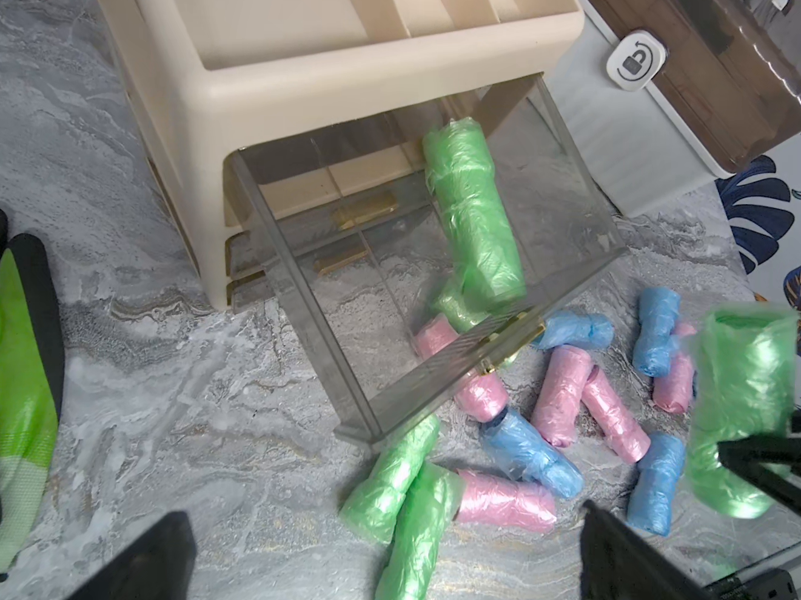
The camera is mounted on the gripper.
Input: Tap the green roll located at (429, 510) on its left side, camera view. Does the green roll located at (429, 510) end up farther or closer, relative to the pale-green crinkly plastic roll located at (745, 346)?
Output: Closer
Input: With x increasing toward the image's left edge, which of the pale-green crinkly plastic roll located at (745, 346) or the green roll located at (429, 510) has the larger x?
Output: The green roll
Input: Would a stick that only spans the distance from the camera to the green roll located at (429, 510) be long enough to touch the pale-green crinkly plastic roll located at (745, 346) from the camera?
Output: Yes
